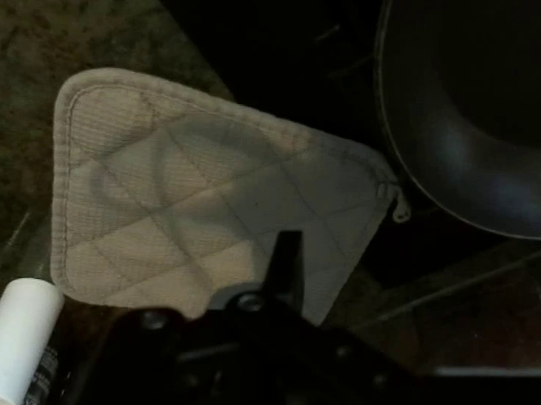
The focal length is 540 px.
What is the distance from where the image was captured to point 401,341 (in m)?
0.426

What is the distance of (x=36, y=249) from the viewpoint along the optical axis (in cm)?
40.7

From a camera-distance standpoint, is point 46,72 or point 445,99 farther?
point 46,72

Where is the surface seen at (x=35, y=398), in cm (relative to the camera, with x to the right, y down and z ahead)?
(-16.4, 14.0, 41.4)

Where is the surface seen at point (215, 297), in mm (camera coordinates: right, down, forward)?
(-39, 70, 406)

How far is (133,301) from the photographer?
16.69 inches

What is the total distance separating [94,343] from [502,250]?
33.7cm

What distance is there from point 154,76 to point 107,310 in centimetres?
21.1

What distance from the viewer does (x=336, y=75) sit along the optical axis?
9.72 inches

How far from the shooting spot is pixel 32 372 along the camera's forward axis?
0.387 meters

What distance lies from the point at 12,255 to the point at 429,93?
0.316 meters

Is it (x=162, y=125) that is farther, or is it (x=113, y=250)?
(x=113, y=250)

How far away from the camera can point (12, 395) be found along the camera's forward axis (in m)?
0.364

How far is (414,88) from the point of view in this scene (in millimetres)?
233

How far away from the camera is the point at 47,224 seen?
1.284 feet

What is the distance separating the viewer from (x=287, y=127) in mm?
317

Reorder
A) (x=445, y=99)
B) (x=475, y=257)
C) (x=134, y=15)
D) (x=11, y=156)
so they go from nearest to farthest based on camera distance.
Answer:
(x=445, y=99)
(x=134, y=15)
(x=11, y=156)
(x=475, y=257)

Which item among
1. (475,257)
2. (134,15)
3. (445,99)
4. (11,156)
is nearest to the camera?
(445,99)

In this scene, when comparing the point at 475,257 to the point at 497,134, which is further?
the point at 475,257

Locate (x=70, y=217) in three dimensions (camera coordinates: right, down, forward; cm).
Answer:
(-12.6, 1.0, 36.7)

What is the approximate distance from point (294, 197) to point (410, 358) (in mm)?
168

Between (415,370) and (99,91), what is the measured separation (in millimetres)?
294

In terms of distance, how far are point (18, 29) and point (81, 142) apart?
66 mm
